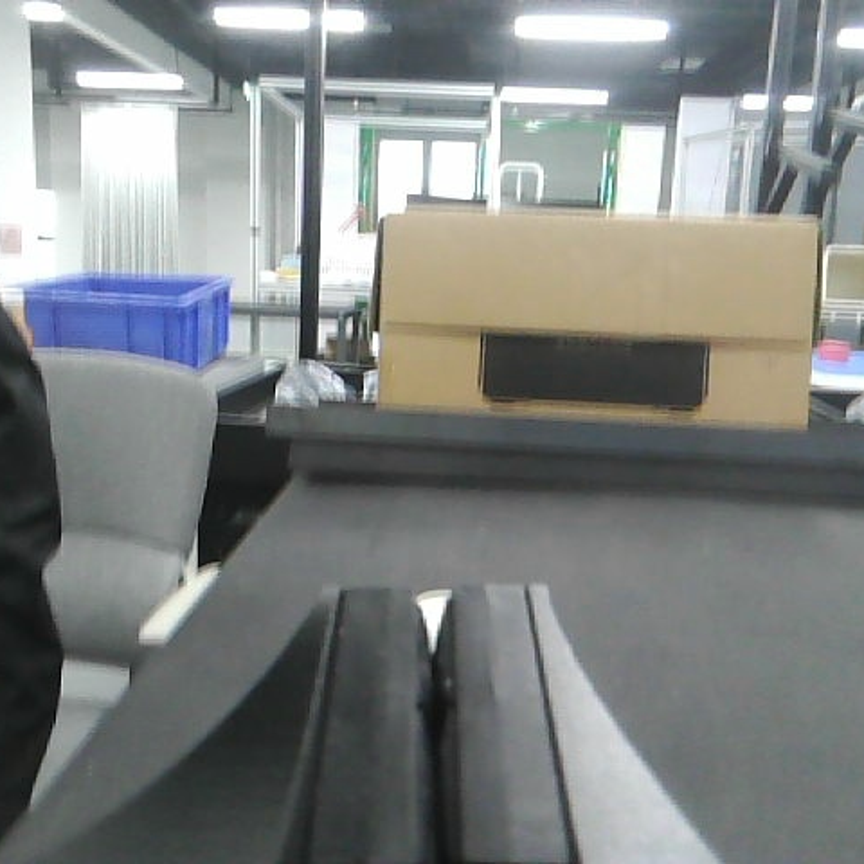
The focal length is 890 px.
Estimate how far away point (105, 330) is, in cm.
158.5
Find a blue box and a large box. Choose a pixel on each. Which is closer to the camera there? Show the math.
Blue box: pixel (155, 315), depth ~ 157.0 cm
Large box: pixel (639, 319), depth ~ 96.6 cm
Depths: 96.6 < 157.0
Answer: large box
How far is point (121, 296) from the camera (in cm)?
201.0
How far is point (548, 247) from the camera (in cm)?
95.7
